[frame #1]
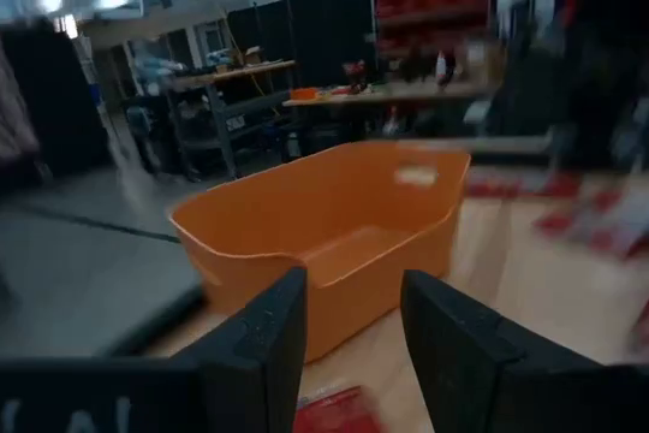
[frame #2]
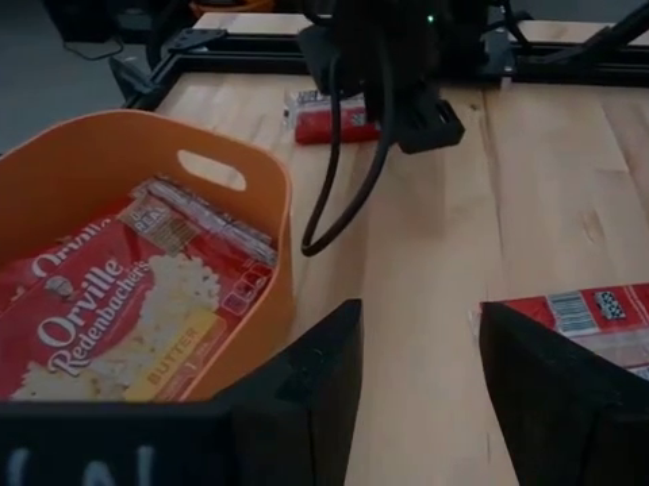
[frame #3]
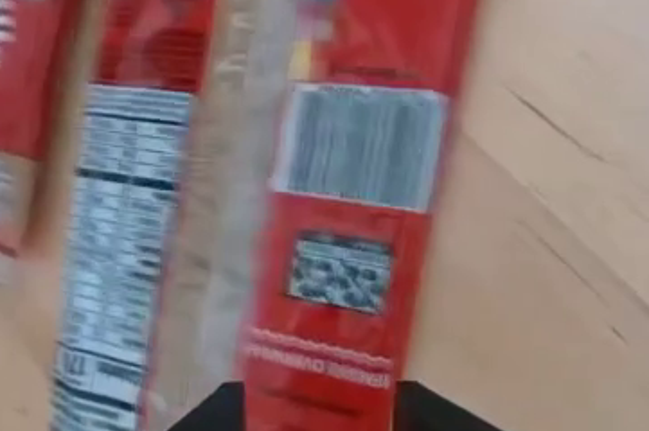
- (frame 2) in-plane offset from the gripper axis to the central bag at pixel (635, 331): Right 164 millimeters / down 106 millimeters
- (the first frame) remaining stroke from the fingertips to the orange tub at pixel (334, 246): 361 millimeters
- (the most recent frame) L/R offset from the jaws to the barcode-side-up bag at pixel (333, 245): Right 5 millimeters
